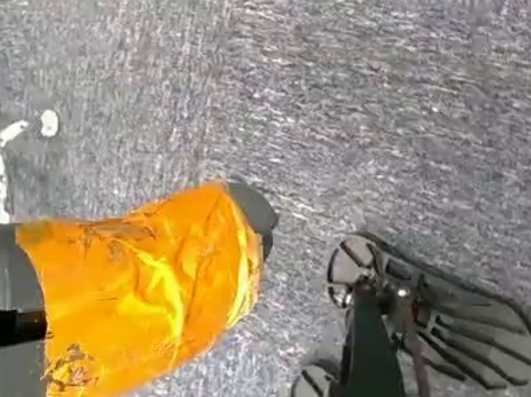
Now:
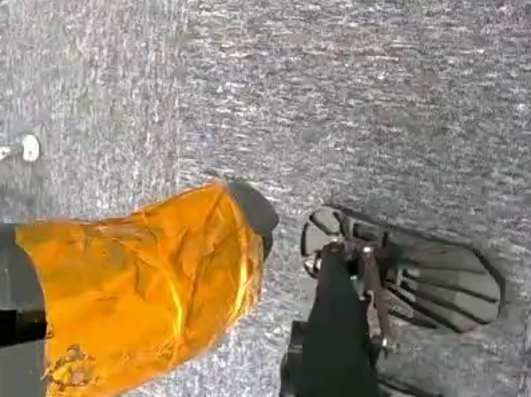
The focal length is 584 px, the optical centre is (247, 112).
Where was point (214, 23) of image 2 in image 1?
[258, 24]
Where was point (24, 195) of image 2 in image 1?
[38, 170]
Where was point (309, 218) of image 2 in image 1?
[340, 245]
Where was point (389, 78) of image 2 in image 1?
[445, 111]
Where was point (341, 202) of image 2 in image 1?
[376, 232]
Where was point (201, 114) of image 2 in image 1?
[234, 117]
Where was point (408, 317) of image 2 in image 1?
[435, 364]
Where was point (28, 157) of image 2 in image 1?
[46, 132]
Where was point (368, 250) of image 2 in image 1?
[404, 293]
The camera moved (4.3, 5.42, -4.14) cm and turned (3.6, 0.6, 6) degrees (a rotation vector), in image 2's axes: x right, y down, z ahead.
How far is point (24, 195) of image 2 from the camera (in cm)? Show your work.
Same point in image 1: (38, 170)
Lens distortion: small
With the camera's turn undone = (38, 170) rotated by (-3.6, -0.6, -6) degrees = (38, 230)
Parallax in y = 230 − 195 = 35 px
Pixels from centre = 230 − 112 = 118 px
Depth = (focal length × move down − pixels from centre × move ahead) / parallax = (584 × 5.42 − 118 × (-4.14)) / 35 = (3165.28 − (-488.52)) / 35 = 3653.8 / 35 = 104.4 cm
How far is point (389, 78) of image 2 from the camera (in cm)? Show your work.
Same point in image 1: (445, 111)
Lens distortion: small
With the camera's turn undone = (445, 111) rotated by (-3.6, -0.6, -6) degrees = (439, 127)
Parallax in x = 439 − 389 = 50 px
Pixels from centre = 439 − 247 = 192 px
Depth = (focal length × move right − pixels from centre × move ahead) / parallax = (584 × 4.3 − 192 × (-4.14)) / 50 = (2511.2 − (-794.88)) / 50 = 3306.08 / 50 = 66.1 cm
